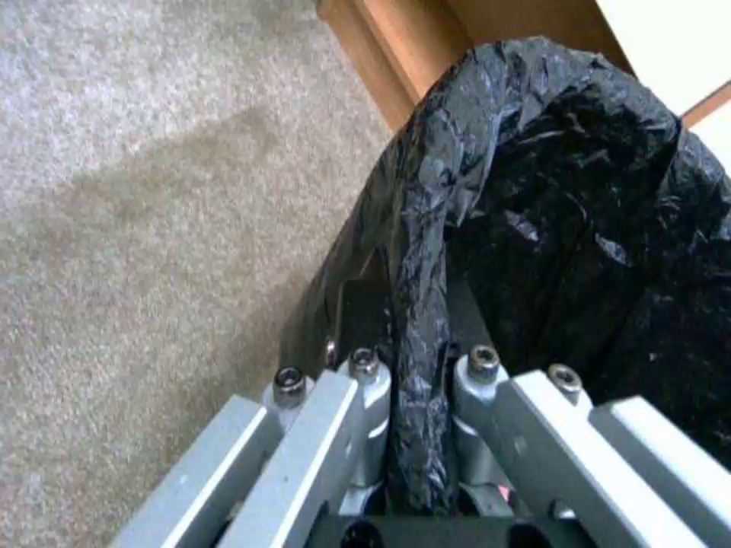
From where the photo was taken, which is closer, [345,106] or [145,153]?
[145,153]

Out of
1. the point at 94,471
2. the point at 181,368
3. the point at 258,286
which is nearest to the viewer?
the point at 94,471

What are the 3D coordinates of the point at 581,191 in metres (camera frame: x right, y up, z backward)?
(0.112, 0.031, -0.191)

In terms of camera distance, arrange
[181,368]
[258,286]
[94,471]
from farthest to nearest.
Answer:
1. [258,286]
2. [181,368]
3. [94,471]

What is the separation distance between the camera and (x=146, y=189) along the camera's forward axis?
12.53 inches

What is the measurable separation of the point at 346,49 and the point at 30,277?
18.00 inches

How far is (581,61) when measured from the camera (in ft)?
0.496

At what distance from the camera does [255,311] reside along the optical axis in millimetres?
343

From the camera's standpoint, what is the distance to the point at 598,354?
8.46 inches

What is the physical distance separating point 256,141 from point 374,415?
0.367m

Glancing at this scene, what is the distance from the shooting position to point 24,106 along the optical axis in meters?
0.282

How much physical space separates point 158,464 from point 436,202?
253 mm

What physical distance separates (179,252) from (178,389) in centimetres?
8.9

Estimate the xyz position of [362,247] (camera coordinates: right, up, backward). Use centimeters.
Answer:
(-0.1, 0.7, -14.4)

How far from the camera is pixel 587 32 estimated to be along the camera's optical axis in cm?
65.3

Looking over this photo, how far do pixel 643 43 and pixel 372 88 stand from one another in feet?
1.101

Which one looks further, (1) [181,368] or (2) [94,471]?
(1) [181,368]

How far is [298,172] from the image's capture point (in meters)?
0.433

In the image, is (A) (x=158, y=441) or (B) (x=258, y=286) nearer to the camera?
(A) (x=158, y=441)

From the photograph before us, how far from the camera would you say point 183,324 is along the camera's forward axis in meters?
0.301

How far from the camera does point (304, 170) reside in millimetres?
440

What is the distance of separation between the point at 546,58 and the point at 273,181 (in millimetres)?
314

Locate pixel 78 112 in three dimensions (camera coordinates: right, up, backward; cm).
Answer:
(-23.6, 9.9, -30.5)
